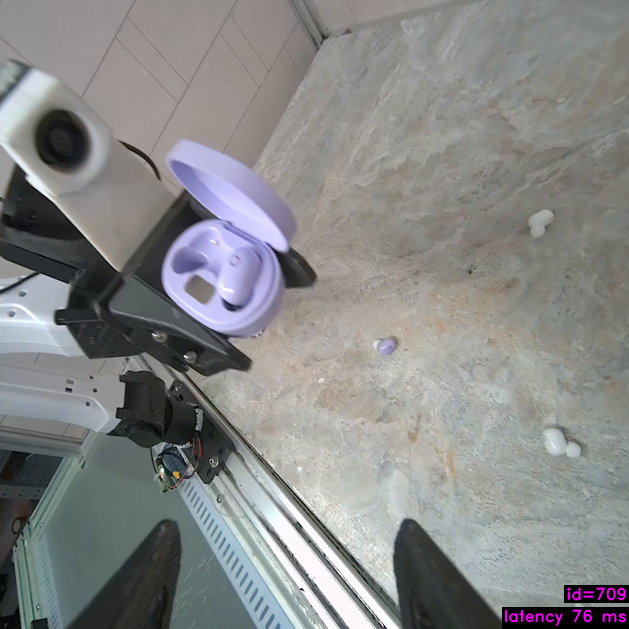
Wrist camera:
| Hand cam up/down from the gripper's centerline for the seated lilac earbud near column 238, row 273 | up |
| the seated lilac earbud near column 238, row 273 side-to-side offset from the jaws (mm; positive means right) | -14 |
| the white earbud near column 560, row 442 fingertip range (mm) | 314 |
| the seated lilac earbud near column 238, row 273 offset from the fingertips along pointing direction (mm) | 70 |
